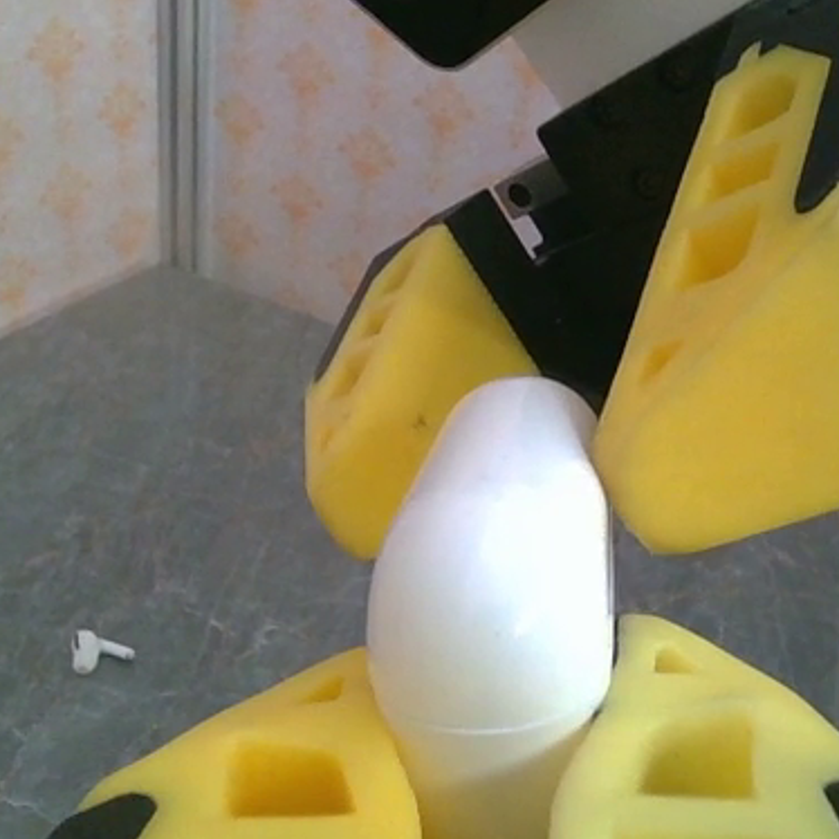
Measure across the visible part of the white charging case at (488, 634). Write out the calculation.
Real size: about 2.2 cm
Endpoints: (366, 634), (615, 634)
Size in the image = 615 - 366 = 249 px
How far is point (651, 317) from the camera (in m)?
0.101
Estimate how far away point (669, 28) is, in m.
0.159
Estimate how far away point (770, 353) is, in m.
0.089
